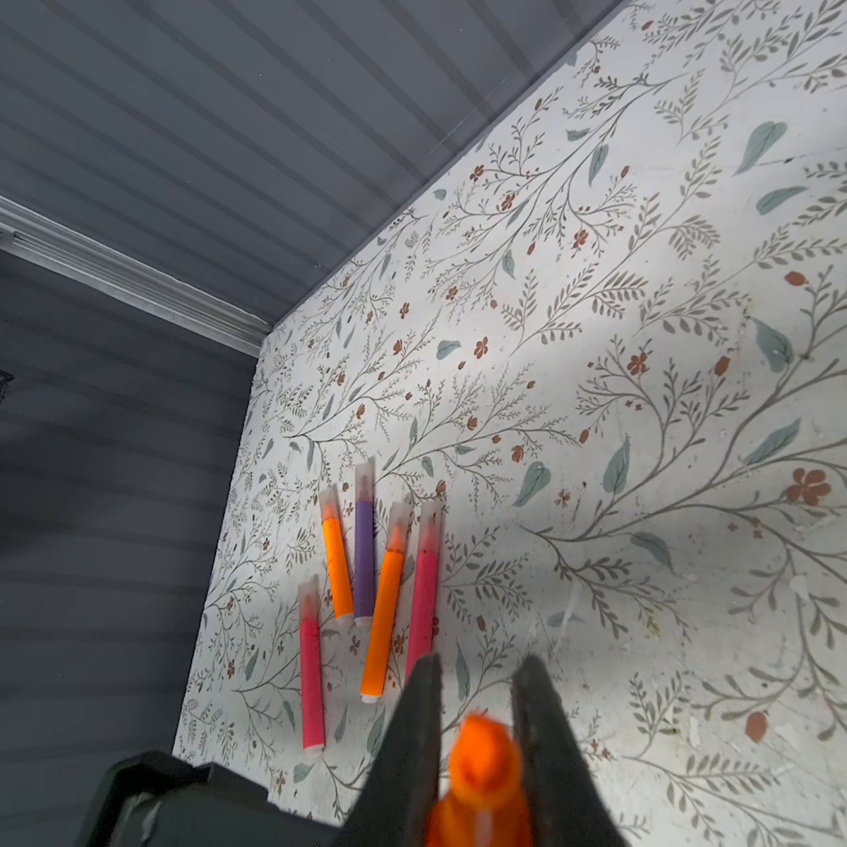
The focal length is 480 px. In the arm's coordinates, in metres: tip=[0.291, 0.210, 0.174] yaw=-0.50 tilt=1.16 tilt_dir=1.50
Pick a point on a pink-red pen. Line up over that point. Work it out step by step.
Pink-red pen: at (310, 642)
Going straight down, the gripper lands at: (476, 684)
Error right in the picture ≈ -0.343 m
Error up in the picture ≈ 0.043 m
Picture right, in the arm's axes = (cos(yaw), sin(yaw)) = (cos(-0.50), sin(-0.50)) = (0.878, -0.479)
Picture up, in the arm's axes = (-sin(yaw), cos(yaw)) = (0.479, 0.878)
Move = error right · picture right + error up · picture up = -0.343 · (0.878, -0.479) + 0.043 · (0.479, 0.878) = (-0.281, 0.202) m
Target = tip + move = (0.291, 0.210) + (-0.281, 0.202) = (0.010, 0.412) m
Length of the move = √((-0.281)² + 0.202²) = 0.346 m
Lined up to begin with (within 0.02 m)? 0.346 ≥ 0.02, so no
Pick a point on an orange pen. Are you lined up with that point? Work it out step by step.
Orange pen: at (400, 513)
Going straight down, the gripper lands at: (476, 684)
Error right in the picture ≈ -0.226 m
Error up in the picture ≈ 0.122 m
Picture right, in the arm's axes = (cos(yaw), sin(yaw)) = (cos(-0.50), sin(-0.50)) = (0.878, -0.479)
Picture up, in the arm's axes = (-sin(yaw), cos(yaw)) = (0.479, 0.878)
Move = error right · picture right + error up · picture up = -0.226 · (0.878, -0.479) + 0.122 · (0.479, 0.878) = (-0.140, 0.215) m
Target = tip + move = (0.291, 0.210) + (-0.140, 0.215) = (0.151, 0.425) m
Length of the move = √((-0.140)² + 0.215²) = 0.257 m
Lined up (within 0.02 m)? 0.257 ≥ 0.02, so no
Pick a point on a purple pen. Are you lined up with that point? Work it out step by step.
Purple pen: at (367, 584)
Going straight down, the gripper lands at: (476, 684)
Error right in the picture ≈ -0.265 m
Error up in the picture ≈ 0.077 m
Picture right, in the arm's axes = (cos(yaw), sin(yaw)) = (cos(-0.50), sin(-0.50)) = (0.878, -0.479)
Picture up, in the arm's axes = (-sin(yaw), cos(yaw)) = (0.479, 0.878)
Move = error right · picture right + error up · picture up = -0.265 · (0.878, -0.479) + 0.077 · (0.479, 0.878) = (-0.196, 0.195) m
Target = tip + move = (0.291, 0.210) + (-0.196, 0.195) = (0.095, 0.405) m
Length of the move = √((-0.196)² + 0.195²) = 0.276 m
Lined up (within 0.02 m)? 0.276 ≥ 0.02, so no
